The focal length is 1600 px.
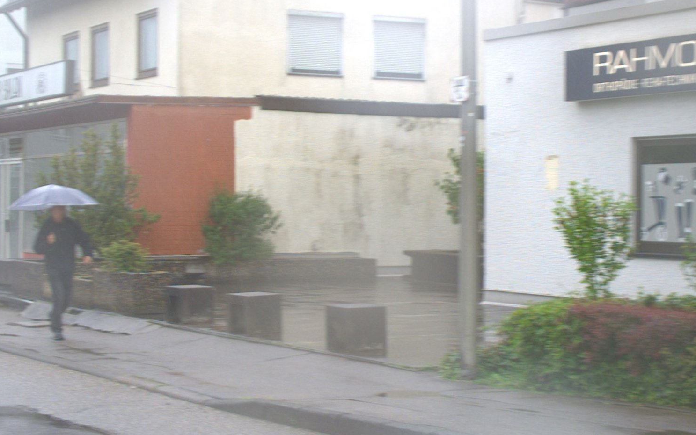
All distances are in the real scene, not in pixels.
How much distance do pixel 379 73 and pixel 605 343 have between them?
68.1 ft

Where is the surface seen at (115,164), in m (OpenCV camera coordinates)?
(-3.43, -0.78, 23.60)

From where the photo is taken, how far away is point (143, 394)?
13225 mm

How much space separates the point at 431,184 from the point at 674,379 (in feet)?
59.5

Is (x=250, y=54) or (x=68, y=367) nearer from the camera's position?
(x=68, y=367)

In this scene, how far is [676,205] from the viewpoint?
1806cm

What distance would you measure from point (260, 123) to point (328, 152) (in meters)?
1.41

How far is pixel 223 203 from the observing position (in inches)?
1068

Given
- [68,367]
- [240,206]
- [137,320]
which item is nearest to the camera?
[68,367]

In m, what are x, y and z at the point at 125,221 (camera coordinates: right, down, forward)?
(-3.29, 0.07, 23.63)

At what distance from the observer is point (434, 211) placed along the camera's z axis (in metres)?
29.2

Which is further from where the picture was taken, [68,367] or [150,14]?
[150,14]

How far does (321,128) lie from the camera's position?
28127 mm

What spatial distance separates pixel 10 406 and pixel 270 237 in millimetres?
14379

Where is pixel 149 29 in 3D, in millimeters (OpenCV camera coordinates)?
(-3996, -3760, 32154)

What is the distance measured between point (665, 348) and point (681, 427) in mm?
970

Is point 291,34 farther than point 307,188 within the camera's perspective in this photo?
Yes

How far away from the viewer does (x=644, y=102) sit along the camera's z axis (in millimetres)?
18406

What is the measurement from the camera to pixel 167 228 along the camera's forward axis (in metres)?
26.8

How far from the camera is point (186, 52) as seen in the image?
30471 mm

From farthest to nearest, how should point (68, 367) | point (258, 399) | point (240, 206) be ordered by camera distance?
point (240, 206)
point (68, 367)
point (258, 399)

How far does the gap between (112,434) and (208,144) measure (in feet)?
54.4

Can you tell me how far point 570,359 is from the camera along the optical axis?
11945 mm
